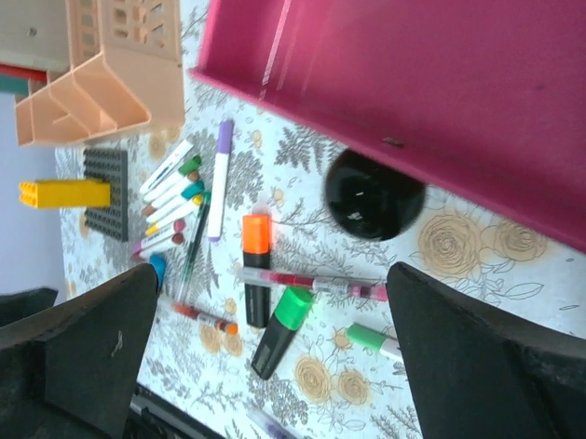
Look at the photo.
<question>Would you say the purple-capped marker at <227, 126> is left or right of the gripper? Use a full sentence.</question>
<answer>To grasp the purple-capped marker at <227, 126>, the jaws have to slide left.</answer>
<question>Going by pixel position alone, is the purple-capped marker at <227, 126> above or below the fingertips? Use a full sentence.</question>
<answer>The purple-capped marker at <227, 126> appears above the fingertips in the picture.</answer>
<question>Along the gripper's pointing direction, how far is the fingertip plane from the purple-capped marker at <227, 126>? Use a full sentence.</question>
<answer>The forward distance from the fingertips along the gripper's pointing direction to the purple-capped marker at <227, 126> is 238 millimetres.</answer>
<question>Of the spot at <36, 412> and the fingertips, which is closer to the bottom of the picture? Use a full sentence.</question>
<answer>The spot at <36, 412> is nearer the bottom of the picture than the fingertips.</answer>
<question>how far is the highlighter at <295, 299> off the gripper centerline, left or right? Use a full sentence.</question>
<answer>The lateral shift required before the jaws line up with the highlighter at <295, 299> is 19 millimetres to the right.</answer>
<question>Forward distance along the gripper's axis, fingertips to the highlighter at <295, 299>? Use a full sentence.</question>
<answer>The along-axis distance from the fingertips to the highlighter at <295, 299> works out to 81 millimetres.</answer>
